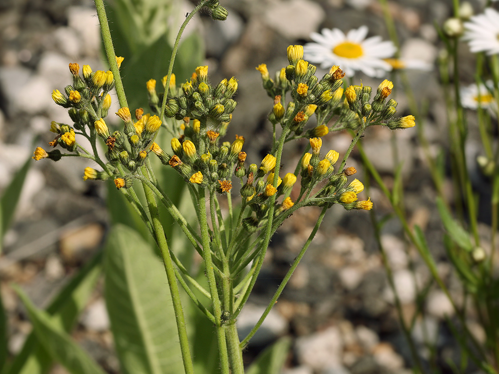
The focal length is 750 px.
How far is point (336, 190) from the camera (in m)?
0.25
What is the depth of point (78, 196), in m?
0.60
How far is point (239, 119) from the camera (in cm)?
61.0
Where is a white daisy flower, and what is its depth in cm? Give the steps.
Position in the image: (349, 51)
Opposite edges: (303, 46), (392, 55)
Apparent size = sqrt((392 - 303)**2 + (55 - 46)**2) = 89 px
Real size ~ 4.5 cm
Depth = focal length * real size / apparent size = 750 * 4.5 / 89 = 37.9 cm
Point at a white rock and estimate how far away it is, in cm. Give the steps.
Position in the image: (320, 349)
Opposite edges: (296, 354), (341, 344)
Apparent size = sqrt((341 - 296)**2 + (354 - 344)**2) = 46 px
Real size ~ 3.0 cm
Depth = focal length * real size / apparent size = 750 * 3.0 / 46 = 48.9 cm
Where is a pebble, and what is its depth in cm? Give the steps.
Position in the image: (266, 328)
Opposite edges: (236, 319), (287, 330)
Apparent size = sqrt((287 - 236)**2 + (330 - 319)**2) = 52 px
Real size ~ 3.4 cm
Depth = focal length * real size / apparent size = 750 * 3.4 / 52 = 49.0 cm
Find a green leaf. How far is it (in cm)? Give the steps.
Position in the image: (454, 227)
Opposite edges: (436, 198), (470, 251)
Apparent size = sqrt((470 - 436)**2 + (251 - 198)**2) = 63 px
Real size ~ 2.8 cm
Depth = focal length * real size / apparent size = 750 * 2.8 / 63 = 33.3 cm
